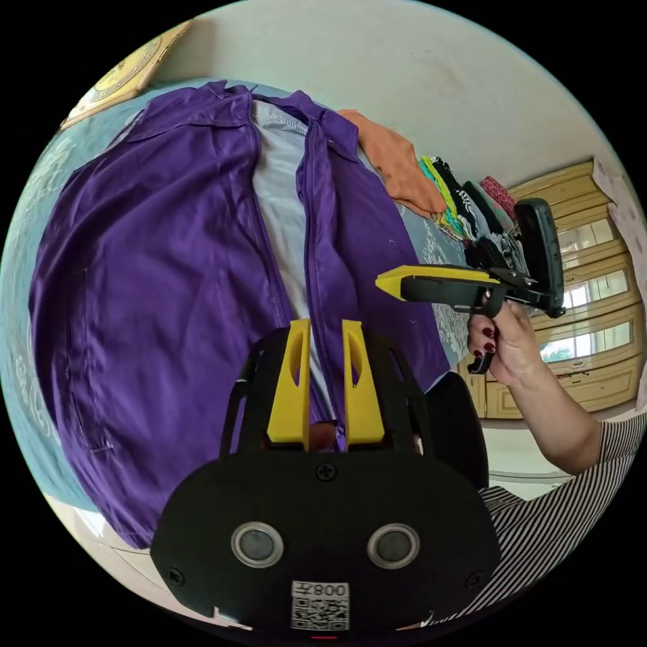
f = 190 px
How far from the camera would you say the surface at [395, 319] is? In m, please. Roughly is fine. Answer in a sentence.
The camera sees the surface at [395, 319] at a depth of 0.29 m.

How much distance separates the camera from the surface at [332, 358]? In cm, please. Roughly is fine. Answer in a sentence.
In camera coordinates, the surface at [332, 358] has a depth of 21 cm.

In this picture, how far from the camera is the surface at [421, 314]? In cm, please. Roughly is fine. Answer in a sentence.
From where the picture was taken, the surface at [421, 314] is about 34 cm away.

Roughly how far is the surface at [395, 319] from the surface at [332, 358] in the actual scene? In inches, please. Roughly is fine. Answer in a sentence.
A string stretched from the surface at [395, 319] to the surface at [332, 358] would measure 6 in.

